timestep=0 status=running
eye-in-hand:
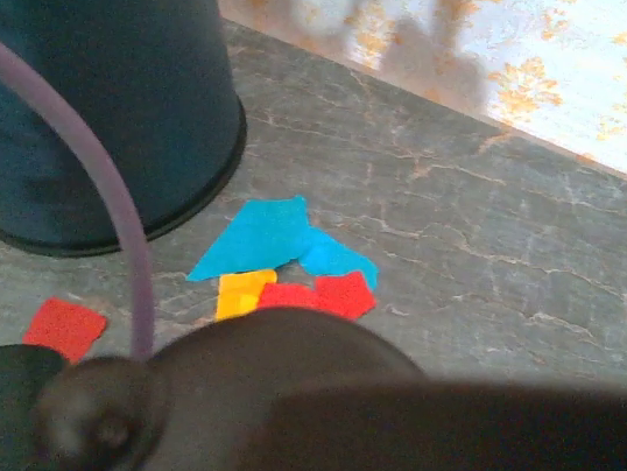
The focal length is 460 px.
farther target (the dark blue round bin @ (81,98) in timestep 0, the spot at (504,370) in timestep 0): The spot at (504,370) in timestep 0
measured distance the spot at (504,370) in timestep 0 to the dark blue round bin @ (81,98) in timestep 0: 11.3 in
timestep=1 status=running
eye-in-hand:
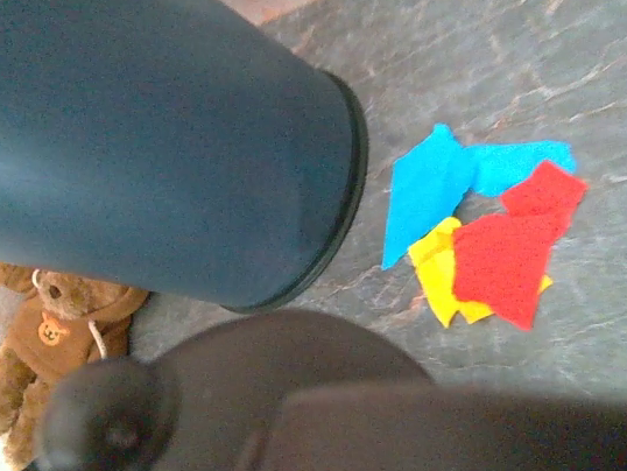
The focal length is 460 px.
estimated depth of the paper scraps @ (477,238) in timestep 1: 10.5 in
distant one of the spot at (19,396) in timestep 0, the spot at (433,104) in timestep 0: The spot at (433,104) in timestep 0
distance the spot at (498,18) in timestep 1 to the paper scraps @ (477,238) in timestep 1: 5.9 in
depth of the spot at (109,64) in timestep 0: 9.0 in
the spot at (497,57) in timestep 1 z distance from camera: 11.4 in
